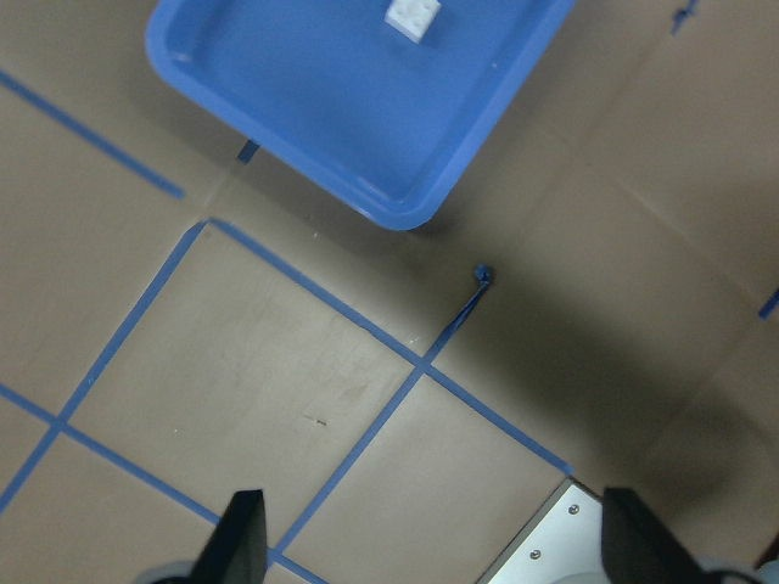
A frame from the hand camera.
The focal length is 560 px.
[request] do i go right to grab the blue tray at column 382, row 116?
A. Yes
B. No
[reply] B.
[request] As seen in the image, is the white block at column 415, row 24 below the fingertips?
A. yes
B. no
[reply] B.
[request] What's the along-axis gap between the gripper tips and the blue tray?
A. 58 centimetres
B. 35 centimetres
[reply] B.
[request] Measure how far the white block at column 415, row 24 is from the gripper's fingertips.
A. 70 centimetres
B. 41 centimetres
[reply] B.
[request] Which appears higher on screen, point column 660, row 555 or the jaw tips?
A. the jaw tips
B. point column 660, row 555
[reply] A.
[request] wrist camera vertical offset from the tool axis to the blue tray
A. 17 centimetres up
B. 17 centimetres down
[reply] A.
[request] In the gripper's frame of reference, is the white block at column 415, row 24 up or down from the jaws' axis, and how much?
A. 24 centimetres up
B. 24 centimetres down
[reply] A.
